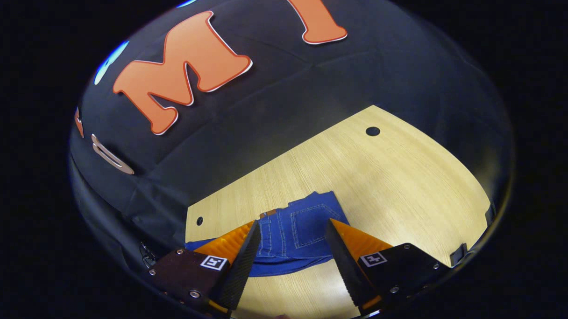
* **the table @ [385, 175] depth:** 35.1 cm
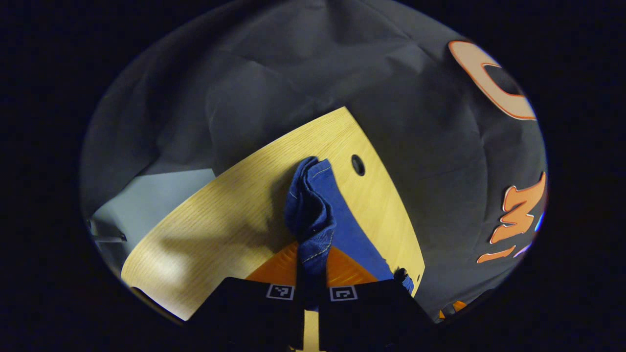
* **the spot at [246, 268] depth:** 13.0 cm
